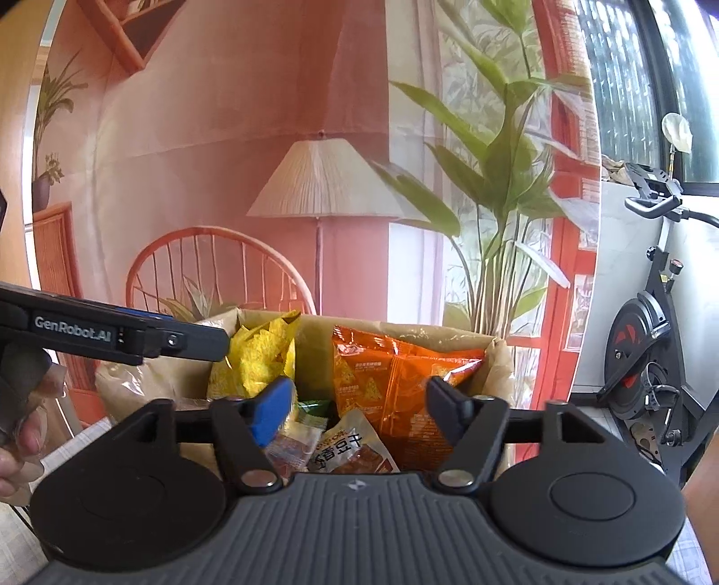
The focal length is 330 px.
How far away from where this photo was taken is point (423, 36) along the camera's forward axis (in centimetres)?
40.4

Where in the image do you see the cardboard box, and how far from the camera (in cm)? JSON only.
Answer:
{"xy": [499, 360], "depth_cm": 24.1}

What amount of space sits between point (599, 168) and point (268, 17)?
62.4cm

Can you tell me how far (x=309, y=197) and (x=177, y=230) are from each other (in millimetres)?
240

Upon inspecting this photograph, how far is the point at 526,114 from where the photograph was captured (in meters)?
0.430

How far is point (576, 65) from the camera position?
391mm

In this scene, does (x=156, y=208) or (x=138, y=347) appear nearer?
(x=138, y=347)

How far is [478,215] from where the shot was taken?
487mm

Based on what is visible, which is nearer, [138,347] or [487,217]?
[138,347]

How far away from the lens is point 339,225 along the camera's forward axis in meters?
0.502

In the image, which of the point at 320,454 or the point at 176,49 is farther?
the point at 176,49

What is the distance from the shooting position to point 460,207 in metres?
0.487

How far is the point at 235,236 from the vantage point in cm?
51.2

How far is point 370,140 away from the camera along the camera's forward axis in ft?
1.509

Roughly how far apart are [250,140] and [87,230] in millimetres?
405

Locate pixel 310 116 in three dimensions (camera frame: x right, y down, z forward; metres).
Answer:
(-0.071, -0.279, 0.452)

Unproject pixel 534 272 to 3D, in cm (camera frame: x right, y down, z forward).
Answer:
(29.2, -4.7, 50.1)

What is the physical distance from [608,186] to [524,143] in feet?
3.718

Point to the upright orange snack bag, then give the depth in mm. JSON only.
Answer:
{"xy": [396, 374], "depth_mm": 246}
